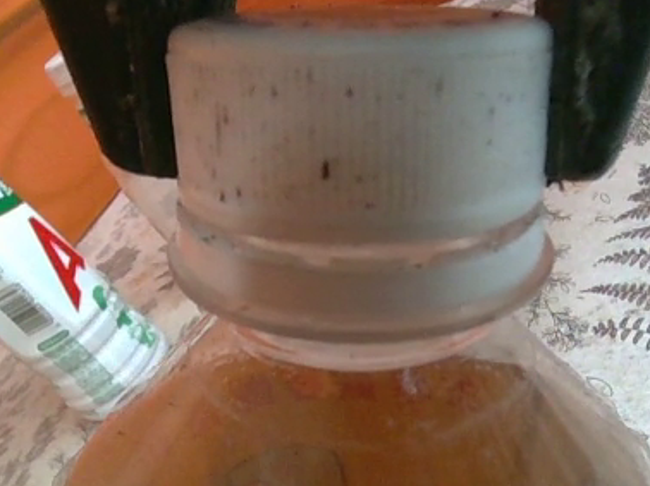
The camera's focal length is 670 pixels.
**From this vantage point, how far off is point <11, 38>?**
Around 689 mm.

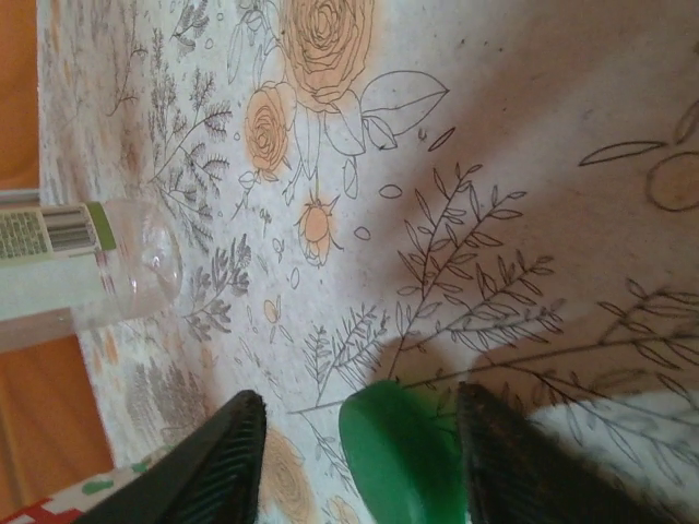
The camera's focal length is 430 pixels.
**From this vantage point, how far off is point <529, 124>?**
Around 74 mm.

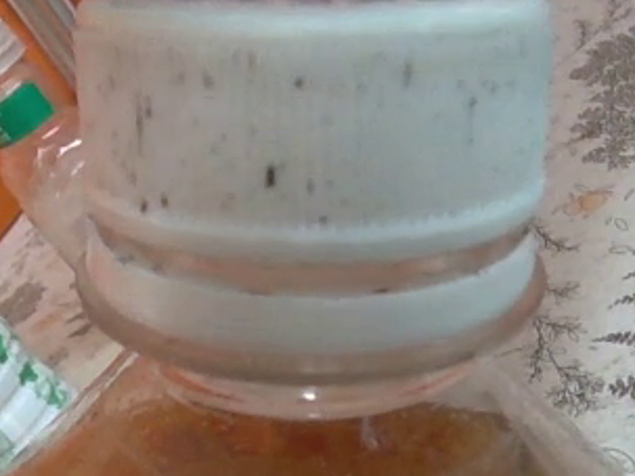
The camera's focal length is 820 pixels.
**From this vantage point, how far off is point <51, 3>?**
Around 787 mm.

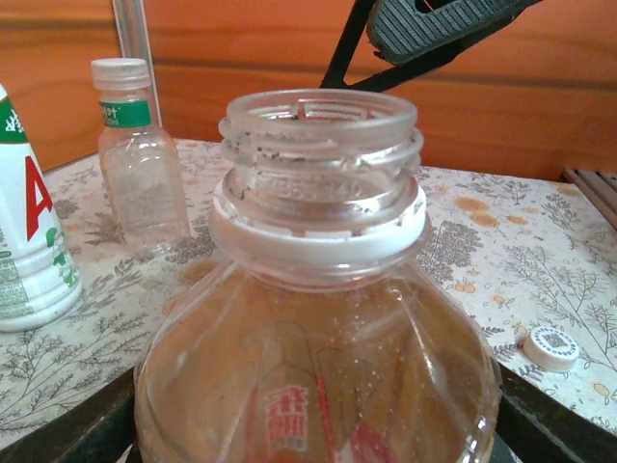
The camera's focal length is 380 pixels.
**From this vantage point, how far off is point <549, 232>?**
Around 398 mm.

